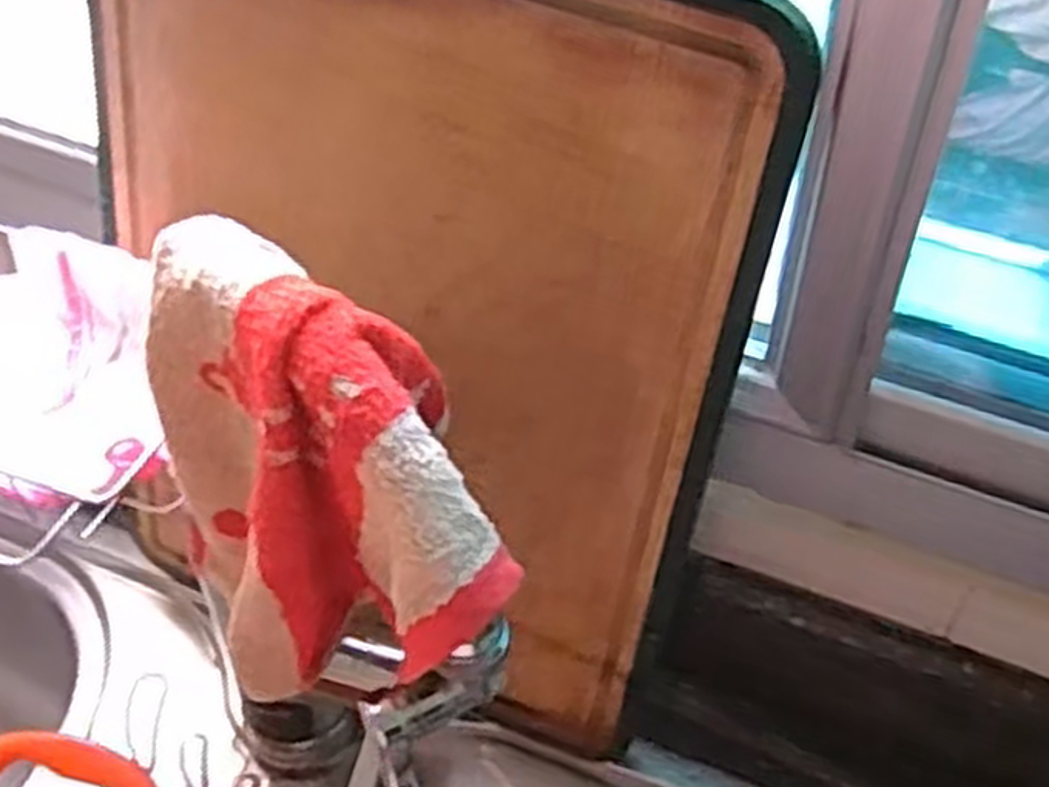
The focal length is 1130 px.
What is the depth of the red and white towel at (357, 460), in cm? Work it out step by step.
Opposite edges: (252, 231), (401, 682)
Real size ~ 15.3 cm
Size in the image = sqrt((401 - 252)**2 + (682 - 231)**2) = 475 px
Depth = focal length * real size / size in the image = 1130 * 15.3 / 475 = 36.4 cm
